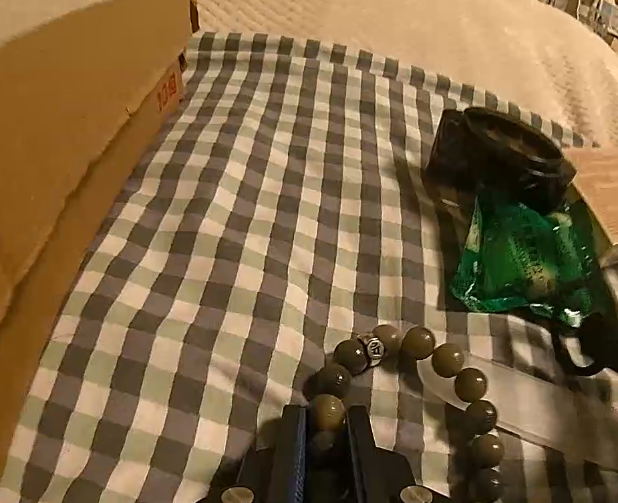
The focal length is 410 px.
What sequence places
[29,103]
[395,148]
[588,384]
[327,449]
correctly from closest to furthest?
[29,103] → [327,449] → [588,384] → [395,148]

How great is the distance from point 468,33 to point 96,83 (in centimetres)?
33.5

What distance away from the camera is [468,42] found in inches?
12.33

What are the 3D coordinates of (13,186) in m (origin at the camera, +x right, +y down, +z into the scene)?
(-0.065, -0.017, 0.074)

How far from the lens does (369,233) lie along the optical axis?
17.5 cm

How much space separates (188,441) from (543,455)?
11.5 cm

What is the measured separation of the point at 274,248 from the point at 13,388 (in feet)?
0.343

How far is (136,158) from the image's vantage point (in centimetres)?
17.3

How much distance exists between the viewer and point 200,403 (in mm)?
104

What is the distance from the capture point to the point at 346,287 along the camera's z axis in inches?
6.11

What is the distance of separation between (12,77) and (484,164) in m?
0.180

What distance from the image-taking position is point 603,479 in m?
0.103

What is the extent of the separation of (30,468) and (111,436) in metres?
0.027

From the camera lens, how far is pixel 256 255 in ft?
0.501

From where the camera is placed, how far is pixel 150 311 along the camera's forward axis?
0.124 metres

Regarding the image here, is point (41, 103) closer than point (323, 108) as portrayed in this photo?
Yes

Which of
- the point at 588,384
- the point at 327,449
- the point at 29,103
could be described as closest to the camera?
the point at 29,103

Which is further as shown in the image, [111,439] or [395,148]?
[395,148]

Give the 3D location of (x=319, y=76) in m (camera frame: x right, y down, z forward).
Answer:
(0.006, -0.113, 0.247)

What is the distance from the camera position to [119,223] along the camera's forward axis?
15.2 centimetres

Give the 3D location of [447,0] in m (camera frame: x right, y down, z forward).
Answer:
(0.135, -0.262, 0.348)

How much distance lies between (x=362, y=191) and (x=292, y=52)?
0.439ft

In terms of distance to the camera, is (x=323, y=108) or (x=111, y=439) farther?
(x=323, y=108)
